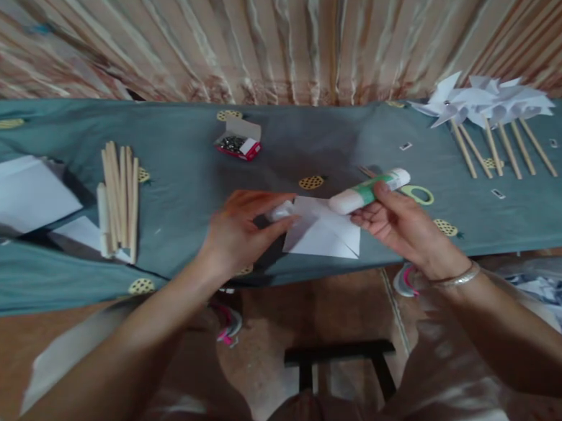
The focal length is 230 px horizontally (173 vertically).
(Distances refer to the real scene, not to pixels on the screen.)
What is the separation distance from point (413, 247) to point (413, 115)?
0.318 meters

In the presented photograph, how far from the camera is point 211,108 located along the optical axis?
38.3 cm

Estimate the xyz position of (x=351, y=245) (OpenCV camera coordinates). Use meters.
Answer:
(0.096, 0.062, 0.301)

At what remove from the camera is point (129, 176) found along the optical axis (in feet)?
1.199

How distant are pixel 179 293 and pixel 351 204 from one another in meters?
0.191

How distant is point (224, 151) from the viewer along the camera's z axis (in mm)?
357

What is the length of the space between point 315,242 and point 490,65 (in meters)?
0.843

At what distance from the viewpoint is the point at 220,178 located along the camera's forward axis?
354 mm

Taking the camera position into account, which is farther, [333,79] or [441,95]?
[333,79]

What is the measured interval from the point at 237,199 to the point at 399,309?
2.327 feet

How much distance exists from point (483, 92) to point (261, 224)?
447 mm

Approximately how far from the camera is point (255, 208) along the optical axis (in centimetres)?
24.2

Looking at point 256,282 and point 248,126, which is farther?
point 256,282

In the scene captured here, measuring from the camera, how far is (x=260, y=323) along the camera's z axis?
0.702 meters

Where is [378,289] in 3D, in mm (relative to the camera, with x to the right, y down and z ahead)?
(300, 317, 679)

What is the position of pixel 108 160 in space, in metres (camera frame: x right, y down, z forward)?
(-0.235, -0.095, 0.375)

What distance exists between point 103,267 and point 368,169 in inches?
14.89

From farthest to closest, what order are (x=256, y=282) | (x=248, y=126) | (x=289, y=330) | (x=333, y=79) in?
(x=289, y=330)
(x=333, y=79)
(x=256, y=282)
(x=248, y=126)

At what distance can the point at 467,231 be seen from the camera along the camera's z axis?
0.291 meters

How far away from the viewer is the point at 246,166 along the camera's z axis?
0.354 metres

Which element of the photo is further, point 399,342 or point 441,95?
point 399,342

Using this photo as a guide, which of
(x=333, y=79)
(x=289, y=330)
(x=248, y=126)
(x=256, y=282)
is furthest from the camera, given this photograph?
(x=289, y=330)

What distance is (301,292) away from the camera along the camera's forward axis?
710 mm
